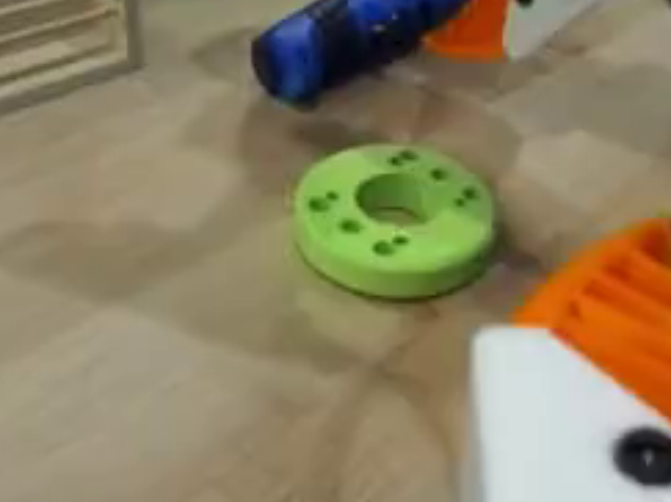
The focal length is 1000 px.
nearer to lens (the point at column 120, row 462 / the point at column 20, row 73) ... The point at column 120, row 462
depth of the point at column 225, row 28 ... 23 inches
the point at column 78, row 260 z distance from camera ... 17 inches
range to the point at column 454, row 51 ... 21 inches
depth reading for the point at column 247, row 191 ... 18 inches
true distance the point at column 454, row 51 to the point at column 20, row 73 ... 9 inches
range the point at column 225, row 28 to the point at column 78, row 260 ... 8 inches
